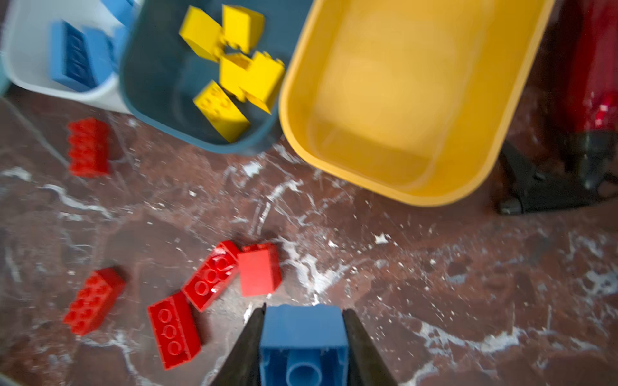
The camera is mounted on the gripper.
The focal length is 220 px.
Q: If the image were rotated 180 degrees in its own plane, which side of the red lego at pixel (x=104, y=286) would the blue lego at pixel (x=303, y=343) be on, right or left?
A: left
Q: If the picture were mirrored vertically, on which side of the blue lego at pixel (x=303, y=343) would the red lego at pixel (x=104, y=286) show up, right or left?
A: left
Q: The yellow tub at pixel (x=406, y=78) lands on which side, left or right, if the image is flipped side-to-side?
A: left
